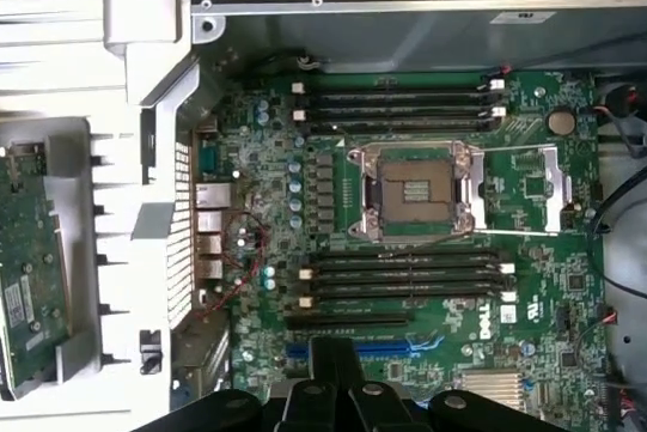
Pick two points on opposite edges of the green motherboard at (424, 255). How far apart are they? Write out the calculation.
Actual size ≈ 27.5 cm
Edges: (224, 257), (585, 254)
Size in the image = √((585 − 224)² + (257 − 254)²) = 361 px
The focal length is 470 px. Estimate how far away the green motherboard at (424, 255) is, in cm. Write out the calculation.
Depth = focal length × actual size / size in the image = 470 × 27.5 / 361 = 35.8 cm
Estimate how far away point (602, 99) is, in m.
0.36
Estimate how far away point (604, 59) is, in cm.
31.6
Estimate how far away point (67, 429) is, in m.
0.37
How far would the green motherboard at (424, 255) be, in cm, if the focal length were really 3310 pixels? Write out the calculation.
Depth = focal length × actual size / size in the image = 3310 × 27.5 / 361 = 252.1 cm
